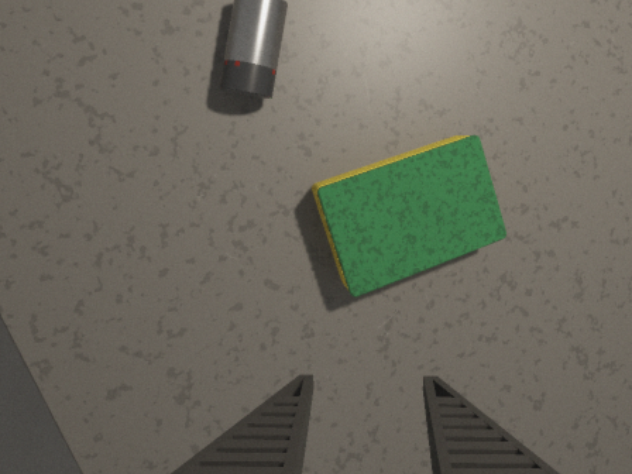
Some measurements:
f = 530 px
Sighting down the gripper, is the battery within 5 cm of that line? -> no
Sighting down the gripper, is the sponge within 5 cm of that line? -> yes
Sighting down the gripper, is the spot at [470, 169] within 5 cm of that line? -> no
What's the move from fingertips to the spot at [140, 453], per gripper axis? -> 14.9 cm to the left, 17.6 cm down and 16.3 cm forward, gripper frame.
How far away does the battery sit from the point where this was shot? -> I'd estimate 31.7 cm.
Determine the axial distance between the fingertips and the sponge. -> 20.3 cm more.
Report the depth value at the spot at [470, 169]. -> 35.4 cm or so.
